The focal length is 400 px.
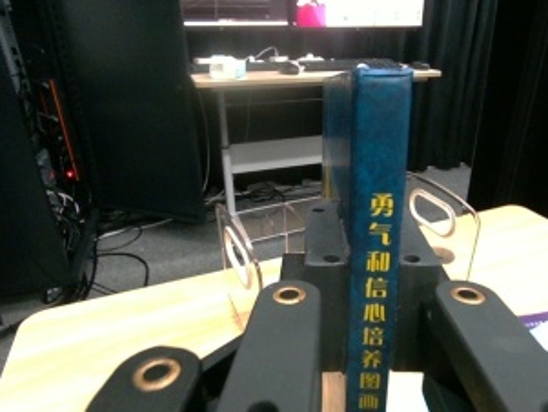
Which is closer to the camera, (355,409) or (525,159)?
(355,409)

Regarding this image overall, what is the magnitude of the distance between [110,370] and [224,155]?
1.505m

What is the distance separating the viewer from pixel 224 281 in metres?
0.542

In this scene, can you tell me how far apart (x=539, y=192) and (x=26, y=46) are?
2127 mm

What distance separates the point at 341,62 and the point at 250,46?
1.390 ft

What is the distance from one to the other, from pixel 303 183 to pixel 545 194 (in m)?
1.286

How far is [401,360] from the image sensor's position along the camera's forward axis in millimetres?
80

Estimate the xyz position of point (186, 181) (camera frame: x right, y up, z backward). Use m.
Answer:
(-0.379, 0.108, -1.797)

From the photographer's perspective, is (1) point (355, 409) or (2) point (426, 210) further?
(2) point (426, 210)

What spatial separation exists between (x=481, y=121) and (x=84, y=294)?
5.377 ft

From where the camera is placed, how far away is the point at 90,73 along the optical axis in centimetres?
172.3

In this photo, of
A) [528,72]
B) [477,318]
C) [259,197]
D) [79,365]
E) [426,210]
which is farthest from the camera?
[259,197]

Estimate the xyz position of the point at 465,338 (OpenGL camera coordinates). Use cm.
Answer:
(3.0, -2.1, -5.8)

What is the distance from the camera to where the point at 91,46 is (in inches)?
65.36

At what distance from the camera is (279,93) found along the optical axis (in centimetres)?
196.3

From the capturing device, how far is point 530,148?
1427 millimetres

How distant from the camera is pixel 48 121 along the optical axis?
1.761 metres

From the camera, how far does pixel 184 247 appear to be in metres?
1.852

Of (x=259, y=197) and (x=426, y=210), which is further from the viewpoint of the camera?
(x=259, y=197)

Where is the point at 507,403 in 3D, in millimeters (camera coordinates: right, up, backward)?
(29, -25, -46)

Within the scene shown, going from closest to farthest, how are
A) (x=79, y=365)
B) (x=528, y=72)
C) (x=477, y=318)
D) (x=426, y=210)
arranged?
(x=477, y=318)
(x=79, y=365)
(x=426, y=210)
(x=528, y=72)

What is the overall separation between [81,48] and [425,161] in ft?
6.641

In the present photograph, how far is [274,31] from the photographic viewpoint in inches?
71.07
